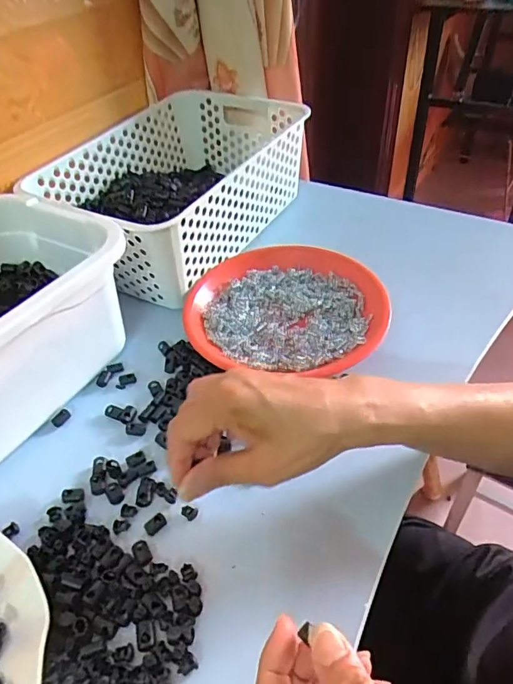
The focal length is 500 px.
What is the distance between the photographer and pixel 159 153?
0.66m

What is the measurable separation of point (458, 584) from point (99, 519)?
1.146 feet

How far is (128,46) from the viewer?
58.2cm

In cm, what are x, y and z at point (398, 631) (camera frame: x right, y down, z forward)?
(13.5, 27.5, 46.9)

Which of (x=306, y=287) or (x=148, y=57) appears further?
(x=148, y=57)

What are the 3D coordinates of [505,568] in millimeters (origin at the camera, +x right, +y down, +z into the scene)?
(240, 218, 478)

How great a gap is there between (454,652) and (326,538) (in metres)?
0.21

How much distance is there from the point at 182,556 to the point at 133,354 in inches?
8.37

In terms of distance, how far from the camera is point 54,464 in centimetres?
39.5

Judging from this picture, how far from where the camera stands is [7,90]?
47.5 centimetres

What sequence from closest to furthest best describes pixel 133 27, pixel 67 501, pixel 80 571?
pixel 80 571
pixel 67 501
pixel 133 27

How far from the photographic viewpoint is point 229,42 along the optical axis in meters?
0.61

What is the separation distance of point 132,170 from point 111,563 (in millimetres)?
480

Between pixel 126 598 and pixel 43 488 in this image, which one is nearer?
pixel 126 598

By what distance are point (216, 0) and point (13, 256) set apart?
382 mm

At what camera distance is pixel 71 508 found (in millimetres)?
360

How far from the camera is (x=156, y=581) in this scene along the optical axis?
321 millimetres

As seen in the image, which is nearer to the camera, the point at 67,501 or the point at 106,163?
the point at 67,501

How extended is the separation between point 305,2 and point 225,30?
0.76 m

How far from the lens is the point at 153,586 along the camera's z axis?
318 mm

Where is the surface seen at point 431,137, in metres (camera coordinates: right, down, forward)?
(0.637, -0.744, 1.805)

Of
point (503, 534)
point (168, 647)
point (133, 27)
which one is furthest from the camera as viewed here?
point (503, 534)

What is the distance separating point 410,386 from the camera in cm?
34.4
